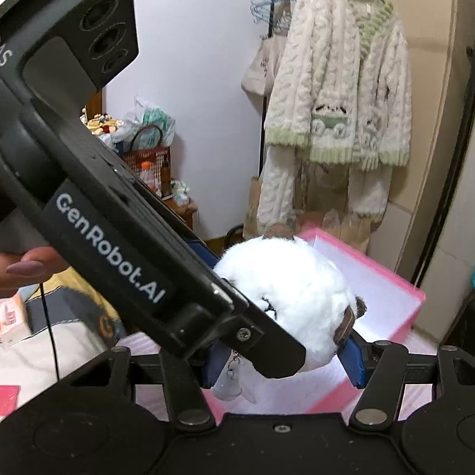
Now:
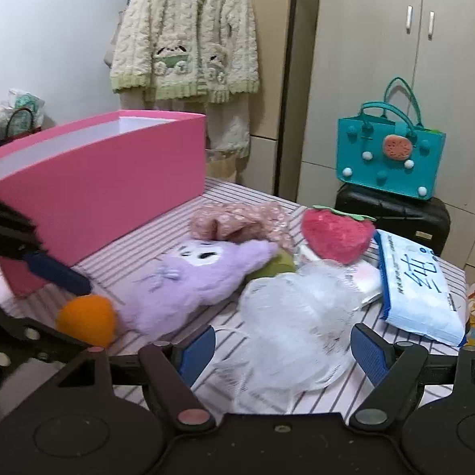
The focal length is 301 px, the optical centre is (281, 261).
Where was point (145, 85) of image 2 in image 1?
[303, 146]
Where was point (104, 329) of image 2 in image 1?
out of view
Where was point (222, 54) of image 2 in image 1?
[376, 118]
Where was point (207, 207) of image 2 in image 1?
hidden
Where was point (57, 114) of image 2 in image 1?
[187, 134]
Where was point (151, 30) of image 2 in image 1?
[312, 82]
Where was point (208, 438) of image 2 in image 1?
on the gripper
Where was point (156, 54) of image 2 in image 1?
[315, 111]
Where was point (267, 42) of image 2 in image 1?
[420, 111]
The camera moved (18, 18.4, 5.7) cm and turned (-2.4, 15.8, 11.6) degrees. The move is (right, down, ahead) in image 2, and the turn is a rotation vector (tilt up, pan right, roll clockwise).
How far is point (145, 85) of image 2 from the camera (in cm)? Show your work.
In image 1: (303, 146)
Lens distortion: too large to triangulate
Depth ≈ 72.9 cm
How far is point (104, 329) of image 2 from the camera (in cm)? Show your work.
In image 1: out of view, so can't triangulate
Depth ≈ 16.1 cm
